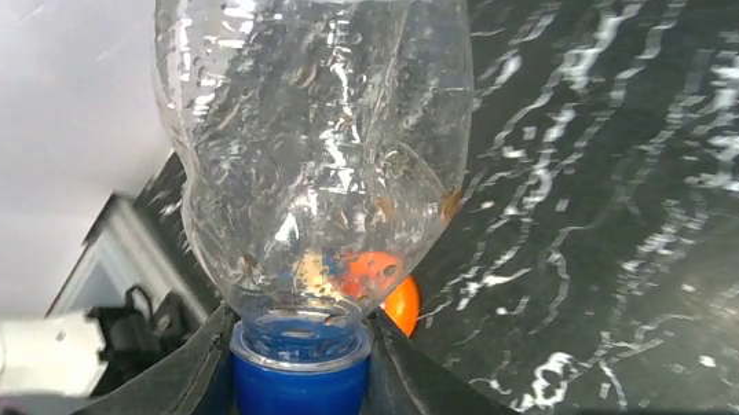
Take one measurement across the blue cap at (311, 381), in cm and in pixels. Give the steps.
Real span ≈ 2.8 cm
Endpoints: (236, 380), (367, 383)
Apparent span = √((367 - 236)² + (383 - 380)²) = 131 px
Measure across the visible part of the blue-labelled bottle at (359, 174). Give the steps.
Real span ≈ 5.2 cm
Endpoints: (187, 174), (463, 174)
Apparent span = 463 - 187 = 276 px
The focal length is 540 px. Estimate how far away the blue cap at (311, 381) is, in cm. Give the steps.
Depth = focal length × real span / apparent span = 540 × 2.8 / 131 = 11.5 cm
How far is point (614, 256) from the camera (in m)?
0.392
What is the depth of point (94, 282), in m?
0.794
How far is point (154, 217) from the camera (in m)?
0.735
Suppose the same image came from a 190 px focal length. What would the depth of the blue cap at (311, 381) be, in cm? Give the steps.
Depth = focal length × real span / apparent span = 190 × 2.8 / 131 = 4.1 cm
